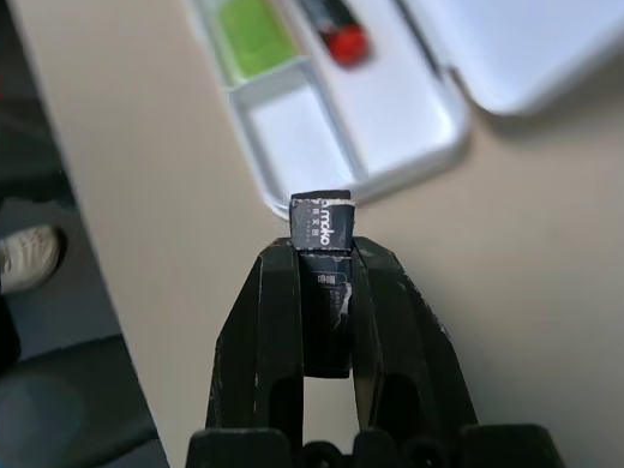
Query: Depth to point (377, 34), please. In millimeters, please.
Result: 209 mm.
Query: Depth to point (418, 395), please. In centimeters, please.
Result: 8 cm.
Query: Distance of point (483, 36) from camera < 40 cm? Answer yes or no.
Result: Yes.
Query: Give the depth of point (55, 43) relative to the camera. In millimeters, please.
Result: 227 mm.
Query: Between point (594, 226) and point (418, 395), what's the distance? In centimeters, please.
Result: 14 cm.
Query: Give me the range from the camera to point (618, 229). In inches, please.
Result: 7 in.
